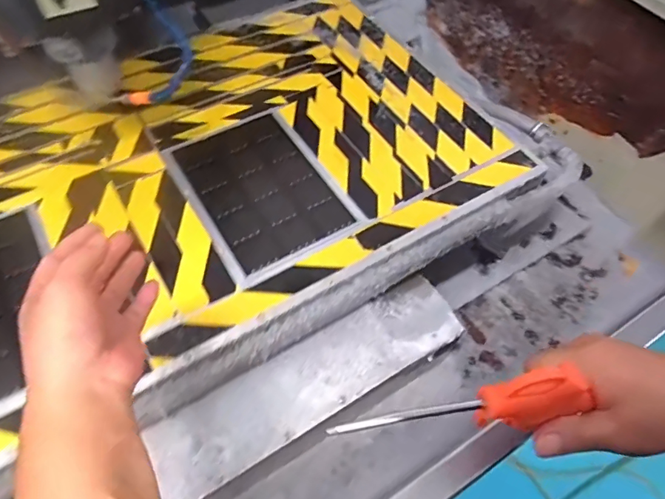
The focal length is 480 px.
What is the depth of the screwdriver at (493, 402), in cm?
28.9
